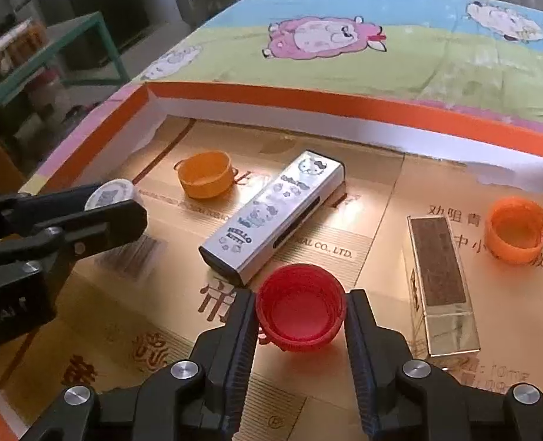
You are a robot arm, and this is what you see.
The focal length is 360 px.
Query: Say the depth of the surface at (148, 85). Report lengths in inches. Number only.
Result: 9.6
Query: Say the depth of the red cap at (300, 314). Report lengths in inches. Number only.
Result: 4.7
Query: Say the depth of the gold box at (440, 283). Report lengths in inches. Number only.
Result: 4.6
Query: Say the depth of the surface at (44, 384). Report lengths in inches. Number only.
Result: 5.7
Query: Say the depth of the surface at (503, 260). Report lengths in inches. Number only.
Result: 5.2
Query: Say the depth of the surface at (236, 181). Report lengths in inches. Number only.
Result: 7.9
